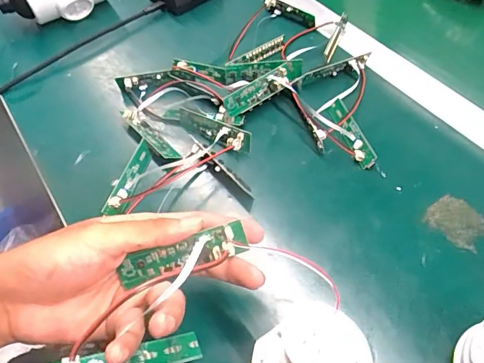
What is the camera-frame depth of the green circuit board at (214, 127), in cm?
39.9
